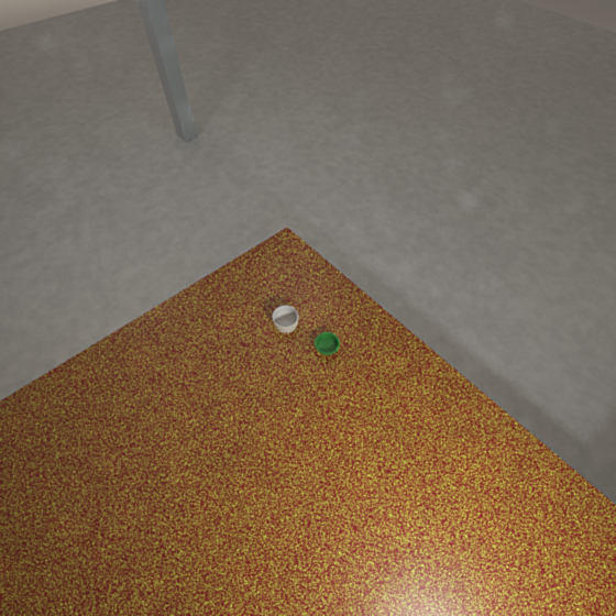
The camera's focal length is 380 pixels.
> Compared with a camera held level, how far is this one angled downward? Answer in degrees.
56°
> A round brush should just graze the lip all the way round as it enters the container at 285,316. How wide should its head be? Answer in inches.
2.2 inches
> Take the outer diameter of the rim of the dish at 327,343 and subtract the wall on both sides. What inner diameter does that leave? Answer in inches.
1.8 inches
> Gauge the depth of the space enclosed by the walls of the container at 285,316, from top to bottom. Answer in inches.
1.1 inches
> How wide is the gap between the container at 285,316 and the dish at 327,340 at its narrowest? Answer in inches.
2.1 inches
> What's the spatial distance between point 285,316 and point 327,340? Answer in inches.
4.5 inches
